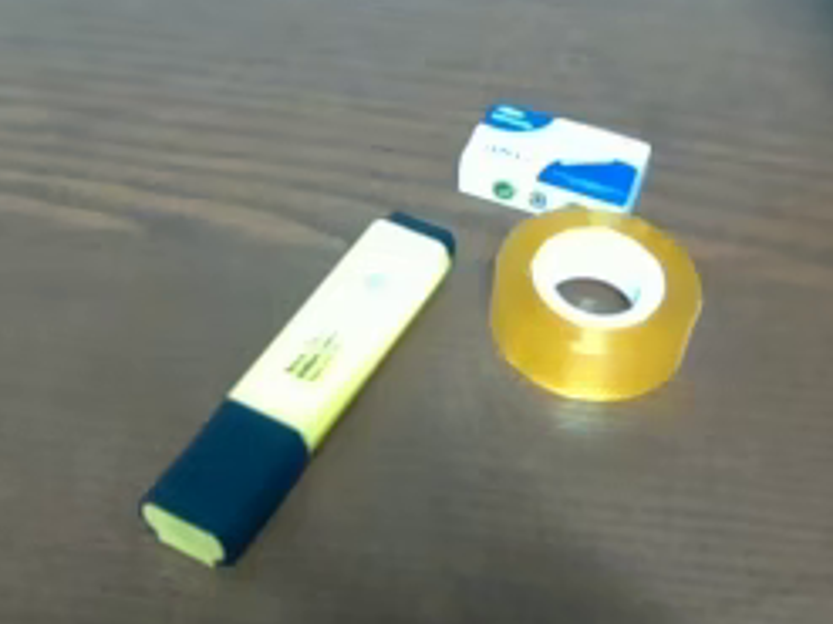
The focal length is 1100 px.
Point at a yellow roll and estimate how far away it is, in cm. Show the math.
Pixel: (595, 355)
Endpoints: (493, 293), (697, 318)
Size in pixels = sqrt((697 - 493)^2 + (318 - 293)^2) = 206 px
Actual size ≈ 5.4 cm
Depth = focal length * actual size / size in pixels = 1100 * 5.4 / 206 = 28.8 cm
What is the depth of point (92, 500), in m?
0.258
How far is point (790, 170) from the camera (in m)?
0.359
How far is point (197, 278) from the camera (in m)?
0.310
